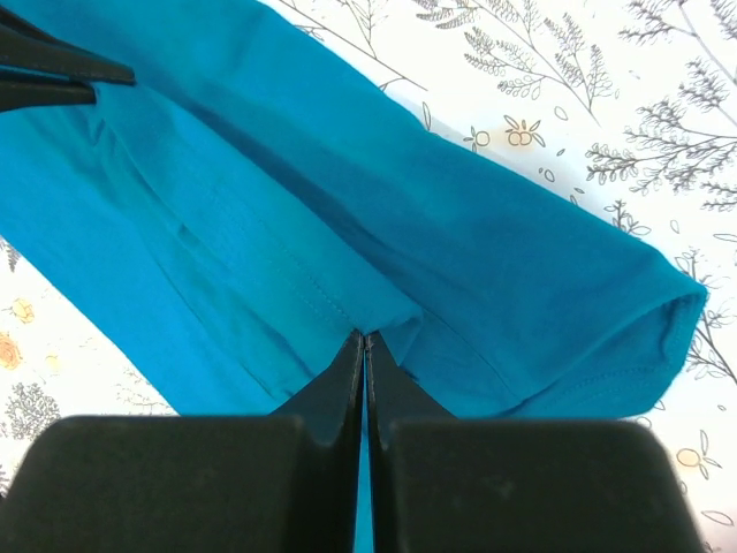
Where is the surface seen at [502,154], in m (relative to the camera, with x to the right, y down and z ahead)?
(0.054, -0.051, 0.183)

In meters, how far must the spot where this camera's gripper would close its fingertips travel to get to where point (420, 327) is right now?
0.048

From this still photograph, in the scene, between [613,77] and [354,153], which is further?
[354,153]

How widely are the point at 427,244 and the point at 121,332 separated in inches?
7.42

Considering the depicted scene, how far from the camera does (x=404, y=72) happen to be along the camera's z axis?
0.187 metres

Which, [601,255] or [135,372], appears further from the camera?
[135,372]

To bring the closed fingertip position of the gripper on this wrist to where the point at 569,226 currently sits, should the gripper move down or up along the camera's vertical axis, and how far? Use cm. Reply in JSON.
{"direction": "up", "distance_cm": 4.1}

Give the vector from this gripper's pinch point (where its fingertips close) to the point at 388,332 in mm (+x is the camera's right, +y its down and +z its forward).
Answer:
(9, 0, 24)

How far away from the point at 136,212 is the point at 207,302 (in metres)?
0.062

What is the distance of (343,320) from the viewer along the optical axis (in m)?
0.171

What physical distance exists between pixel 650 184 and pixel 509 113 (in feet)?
0.196

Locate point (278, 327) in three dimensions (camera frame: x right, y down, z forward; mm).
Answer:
(-41, 21, 207)

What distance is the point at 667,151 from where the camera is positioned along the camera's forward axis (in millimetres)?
166

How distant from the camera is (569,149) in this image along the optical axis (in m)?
0.176

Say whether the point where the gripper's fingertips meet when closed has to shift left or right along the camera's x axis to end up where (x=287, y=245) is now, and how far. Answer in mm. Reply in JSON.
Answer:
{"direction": "left", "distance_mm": 31}

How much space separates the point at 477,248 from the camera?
18.9 centimetres

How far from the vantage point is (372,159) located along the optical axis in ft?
0.637

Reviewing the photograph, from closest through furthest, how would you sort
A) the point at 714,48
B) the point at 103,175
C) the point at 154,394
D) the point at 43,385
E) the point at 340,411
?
the point at 340,411
the point at 714,48
the point at 103,175
the point at 154,394
the point at 43,385

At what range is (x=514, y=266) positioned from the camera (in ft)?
0.610

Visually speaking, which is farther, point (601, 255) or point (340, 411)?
point (601, 255)

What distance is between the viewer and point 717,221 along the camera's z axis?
16.6cm

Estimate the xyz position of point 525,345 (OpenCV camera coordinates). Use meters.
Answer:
(0.066, 0.027, 0.190)

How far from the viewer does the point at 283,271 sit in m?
0.184

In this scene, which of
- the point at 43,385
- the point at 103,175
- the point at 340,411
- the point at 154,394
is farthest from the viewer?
the point at 43,385

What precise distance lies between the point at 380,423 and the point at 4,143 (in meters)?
0.298

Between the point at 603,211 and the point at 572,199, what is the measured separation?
0.013m

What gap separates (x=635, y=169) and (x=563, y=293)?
53 millimetres
